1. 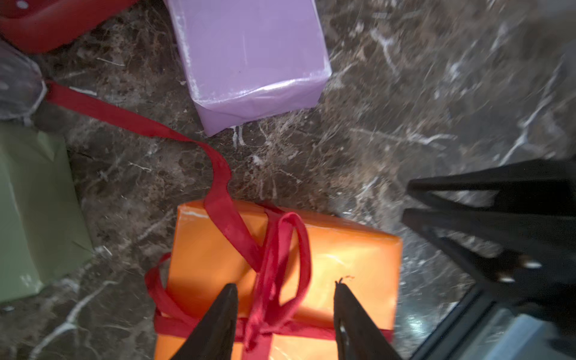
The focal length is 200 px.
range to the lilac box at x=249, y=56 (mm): 176
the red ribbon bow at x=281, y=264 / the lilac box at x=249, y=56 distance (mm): 163
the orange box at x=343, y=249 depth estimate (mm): 155
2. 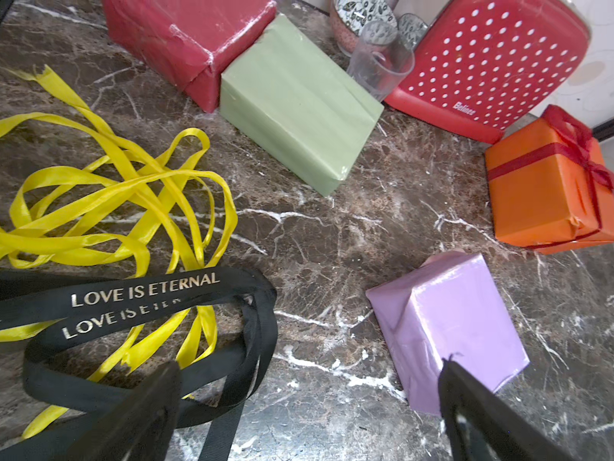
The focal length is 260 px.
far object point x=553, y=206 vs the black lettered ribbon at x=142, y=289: point x=553, y=206
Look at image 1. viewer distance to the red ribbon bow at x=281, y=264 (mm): 142
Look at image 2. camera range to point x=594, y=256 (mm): 549
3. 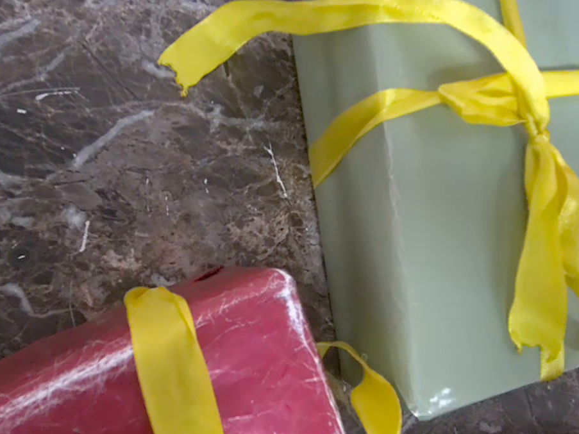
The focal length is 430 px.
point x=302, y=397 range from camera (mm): 122
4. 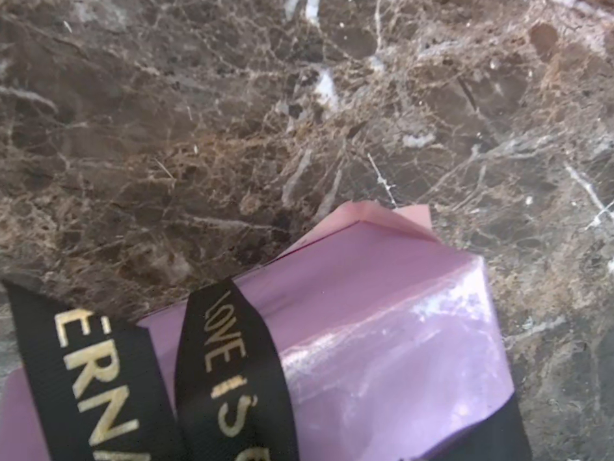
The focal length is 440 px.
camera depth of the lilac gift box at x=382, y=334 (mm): 106
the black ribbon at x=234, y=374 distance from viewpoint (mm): 94
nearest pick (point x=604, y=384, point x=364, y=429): point x=364, y=429
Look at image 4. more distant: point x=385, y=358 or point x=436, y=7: point x=436, y=7
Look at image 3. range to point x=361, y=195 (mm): 174
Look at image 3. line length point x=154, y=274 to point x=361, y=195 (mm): 92
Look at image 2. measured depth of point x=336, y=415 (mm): 284
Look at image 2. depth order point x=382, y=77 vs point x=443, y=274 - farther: point x=382, y=77
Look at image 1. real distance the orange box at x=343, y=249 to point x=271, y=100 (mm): 138
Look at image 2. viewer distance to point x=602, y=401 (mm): 437
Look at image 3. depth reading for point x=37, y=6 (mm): 175
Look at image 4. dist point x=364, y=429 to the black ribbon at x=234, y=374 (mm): 36
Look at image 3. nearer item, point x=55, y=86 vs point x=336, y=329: point x=55, y=86
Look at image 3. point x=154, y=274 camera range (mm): 181
